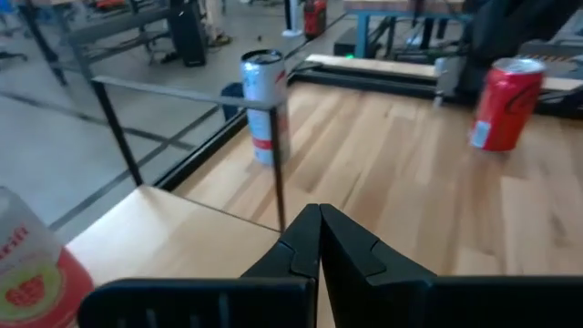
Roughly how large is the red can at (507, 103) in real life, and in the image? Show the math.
Real size ≈ 12.4 cm
Edges: (493, 150), (521, 59)
Size in pixels = √((521 − 493)² + (150 − 59)²) = 95 px
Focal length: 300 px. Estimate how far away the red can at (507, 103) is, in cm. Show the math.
Depth = focal length × real size ÷ size in pixels = 300 × 12.4 ÷ 95 = 39.2 cm
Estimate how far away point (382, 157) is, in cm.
44.8
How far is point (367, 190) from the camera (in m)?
0.39
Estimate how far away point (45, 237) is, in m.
0.20
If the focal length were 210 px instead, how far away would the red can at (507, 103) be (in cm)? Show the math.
Depth = focal length × real size ÷ size in pixels = 210 × 12.4 ÷ 95 = 27.4 cm
